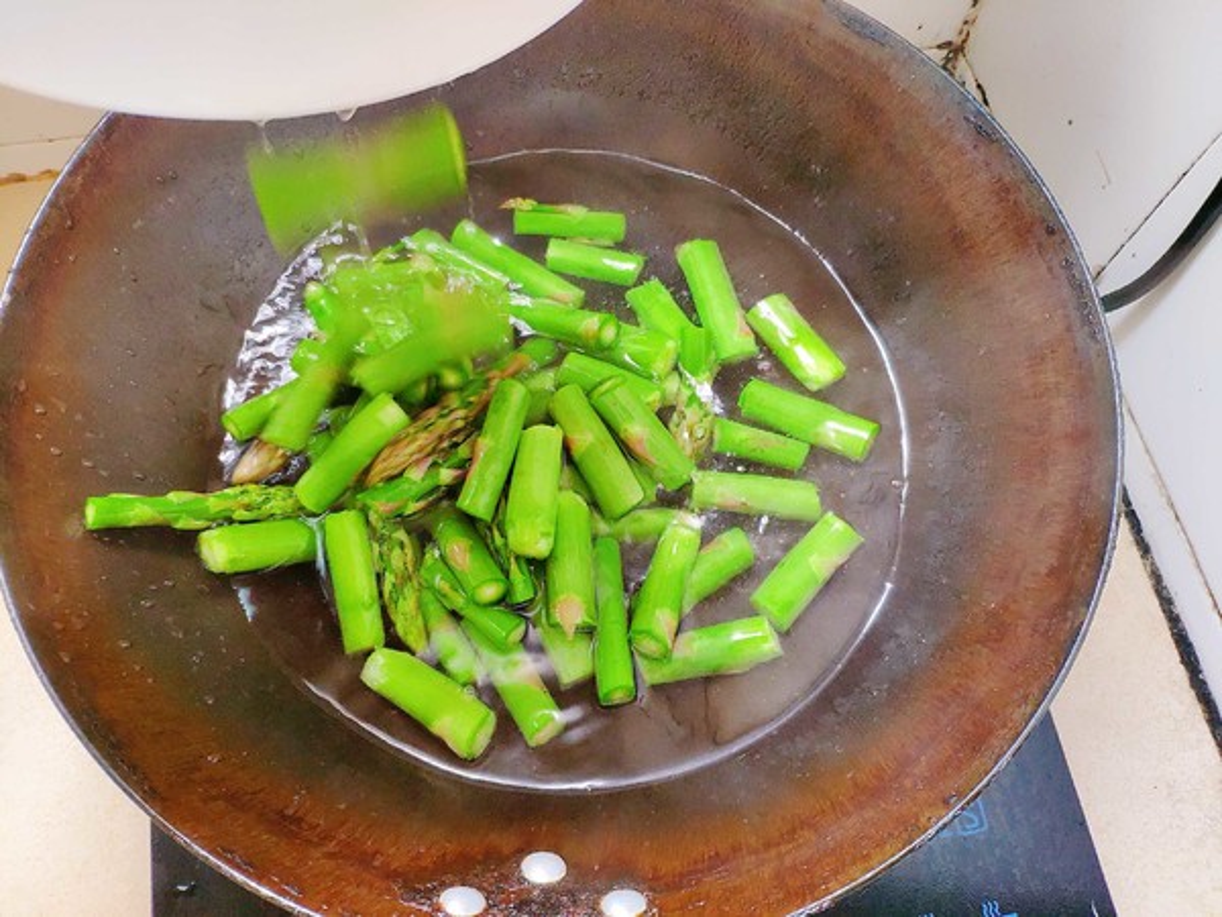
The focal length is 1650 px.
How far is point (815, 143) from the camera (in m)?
0.328
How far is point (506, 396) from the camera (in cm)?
30.6
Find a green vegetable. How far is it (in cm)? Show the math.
Position in the image: (359, 176)
Endpoints: (259, 202), (461, 147)
Size in the image = √((461 - 259)² + (202 - 147)²) = 209 px
Physical size ≈ 4.2 cm
Depth = focal length × physical size / size in the image = 1650 × 4.2 / 209 = 33.2 cm
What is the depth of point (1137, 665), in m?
0.327
